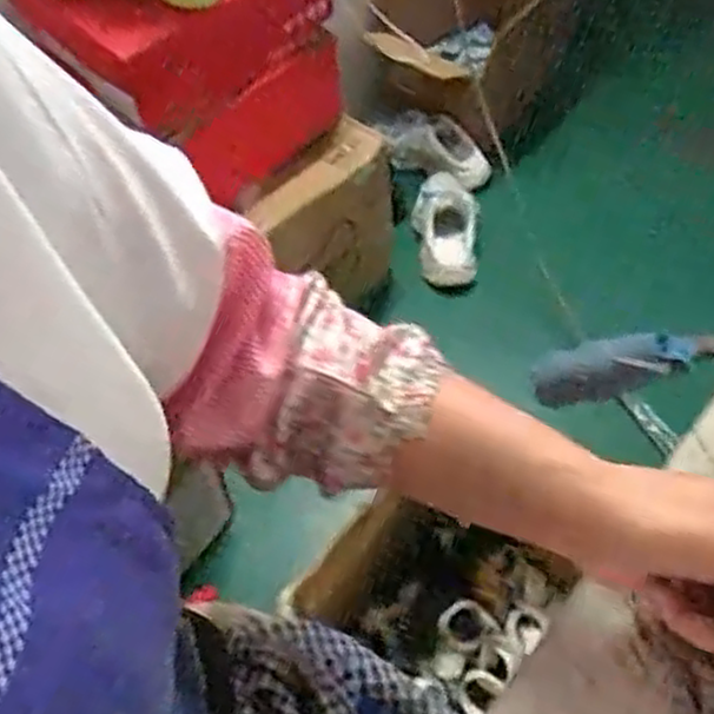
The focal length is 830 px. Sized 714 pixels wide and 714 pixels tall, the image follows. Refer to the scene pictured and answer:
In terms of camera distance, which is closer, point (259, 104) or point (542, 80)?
point (259, 104)

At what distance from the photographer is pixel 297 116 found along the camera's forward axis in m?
1.185

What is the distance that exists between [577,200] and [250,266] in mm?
1140

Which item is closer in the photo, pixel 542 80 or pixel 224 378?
pixel 224 378

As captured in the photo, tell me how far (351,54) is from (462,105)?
0.733 feet

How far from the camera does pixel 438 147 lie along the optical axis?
5.018 feet

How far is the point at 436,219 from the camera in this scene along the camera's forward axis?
1411mm

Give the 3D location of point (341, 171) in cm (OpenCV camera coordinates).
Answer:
(-2.0, -26.5, 118.4)

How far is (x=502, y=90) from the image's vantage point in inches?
54.41

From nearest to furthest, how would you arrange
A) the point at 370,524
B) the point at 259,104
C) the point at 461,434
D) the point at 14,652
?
the point at 14,652
the point at 461,434
the point at 370,524
the point at 259,104

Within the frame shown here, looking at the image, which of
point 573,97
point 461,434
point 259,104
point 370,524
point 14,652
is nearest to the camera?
point 14,652

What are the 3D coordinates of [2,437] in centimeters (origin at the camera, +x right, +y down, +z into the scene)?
(-8.2, 1.8, 21.0)

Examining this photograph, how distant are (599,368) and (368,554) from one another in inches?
27.80

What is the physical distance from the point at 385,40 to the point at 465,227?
1.214ft

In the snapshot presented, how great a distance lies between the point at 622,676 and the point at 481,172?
48.17 inches

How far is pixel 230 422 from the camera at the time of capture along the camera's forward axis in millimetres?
374

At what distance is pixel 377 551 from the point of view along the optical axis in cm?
104.8

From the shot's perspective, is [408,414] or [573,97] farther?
[573,97]

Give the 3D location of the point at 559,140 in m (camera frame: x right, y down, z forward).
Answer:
(0.344, -0.368, 1.366)

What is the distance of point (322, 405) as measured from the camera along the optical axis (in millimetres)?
384

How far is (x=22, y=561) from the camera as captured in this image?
0.213 m

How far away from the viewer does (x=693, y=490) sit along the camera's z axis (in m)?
0.330

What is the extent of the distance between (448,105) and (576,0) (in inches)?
13.98
